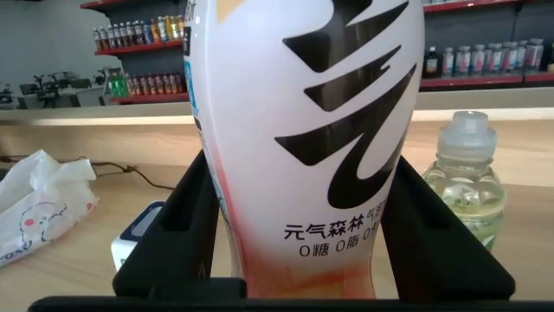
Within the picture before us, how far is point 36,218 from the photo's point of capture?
0.507m

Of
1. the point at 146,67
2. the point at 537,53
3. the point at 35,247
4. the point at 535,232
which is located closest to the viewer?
the point at 535,232

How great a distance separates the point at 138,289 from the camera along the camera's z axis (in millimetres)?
64

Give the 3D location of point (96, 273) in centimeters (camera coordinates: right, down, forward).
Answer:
(-28.6, 18.4, 44.9)

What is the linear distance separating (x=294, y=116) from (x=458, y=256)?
0.180 ft

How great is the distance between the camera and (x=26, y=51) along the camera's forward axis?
12.881 feet

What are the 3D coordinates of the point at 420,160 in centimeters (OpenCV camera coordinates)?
(28.5, 0.6, 55.9)

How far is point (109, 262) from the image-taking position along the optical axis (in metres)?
0.470

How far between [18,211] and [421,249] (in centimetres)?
66.3

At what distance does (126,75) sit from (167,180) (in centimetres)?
199.6

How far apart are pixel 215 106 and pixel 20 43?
542.7 centimetres

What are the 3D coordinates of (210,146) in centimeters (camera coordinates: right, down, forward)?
(-1.7, -0.3, 7.6)

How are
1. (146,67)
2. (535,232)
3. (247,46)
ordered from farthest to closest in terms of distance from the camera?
1. (146,67)
2. (535,232)
3. (247,46)

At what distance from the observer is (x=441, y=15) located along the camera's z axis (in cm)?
171.4

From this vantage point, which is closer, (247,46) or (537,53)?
(247,46)

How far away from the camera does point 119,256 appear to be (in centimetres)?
41.0

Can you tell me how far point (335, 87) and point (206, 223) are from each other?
0.181ft

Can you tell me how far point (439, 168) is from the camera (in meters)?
0.240

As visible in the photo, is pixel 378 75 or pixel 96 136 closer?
pixel 378 75

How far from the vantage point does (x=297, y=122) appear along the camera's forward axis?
66mm

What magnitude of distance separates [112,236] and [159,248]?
553 millimetres

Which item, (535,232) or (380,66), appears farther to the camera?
(535,232)

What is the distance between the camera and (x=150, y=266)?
69 millimetres
